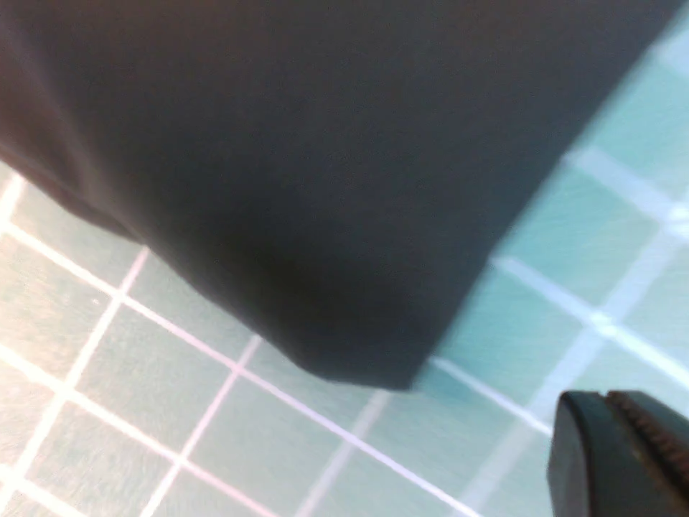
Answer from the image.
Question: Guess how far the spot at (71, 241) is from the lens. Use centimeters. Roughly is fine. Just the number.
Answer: 21

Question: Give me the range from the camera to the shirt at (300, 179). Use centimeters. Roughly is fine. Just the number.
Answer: 20

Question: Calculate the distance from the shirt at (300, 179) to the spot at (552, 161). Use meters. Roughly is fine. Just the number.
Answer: 0.08

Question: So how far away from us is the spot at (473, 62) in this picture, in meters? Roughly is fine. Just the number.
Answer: 0.19

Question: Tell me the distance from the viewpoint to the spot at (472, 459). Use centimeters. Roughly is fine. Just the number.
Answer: 22

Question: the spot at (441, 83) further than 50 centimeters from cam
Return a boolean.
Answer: false

